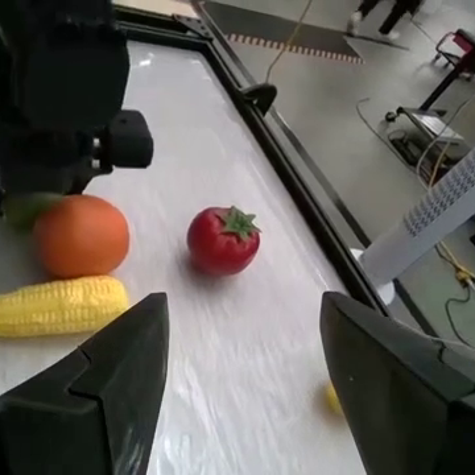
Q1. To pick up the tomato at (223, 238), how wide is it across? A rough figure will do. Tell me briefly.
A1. Measured across, the tomato at (223, 238) comes to 7 centimetres.

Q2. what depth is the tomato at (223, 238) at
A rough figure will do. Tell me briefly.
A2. Measured from the camera, the tomato at (223, 238) is 40 centimetres away.

